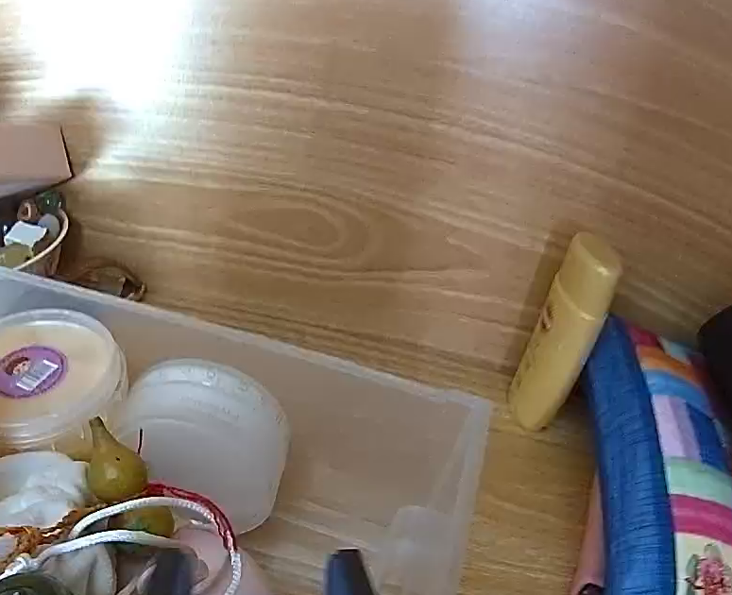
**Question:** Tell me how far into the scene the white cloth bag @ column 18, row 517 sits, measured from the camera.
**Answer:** Somewhere near 115 mm.

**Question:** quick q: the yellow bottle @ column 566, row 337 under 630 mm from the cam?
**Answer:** yes

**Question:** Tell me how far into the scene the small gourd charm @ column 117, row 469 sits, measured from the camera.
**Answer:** I'd estimate 141 mm.

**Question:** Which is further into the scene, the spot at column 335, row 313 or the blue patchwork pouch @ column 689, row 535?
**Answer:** The spot at column 335, row 313, it's more distant.

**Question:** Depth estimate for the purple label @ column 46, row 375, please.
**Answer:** Its depth is about 179 mm.

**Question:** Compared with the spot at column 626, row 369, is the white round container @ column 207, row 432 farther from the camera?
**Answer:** no

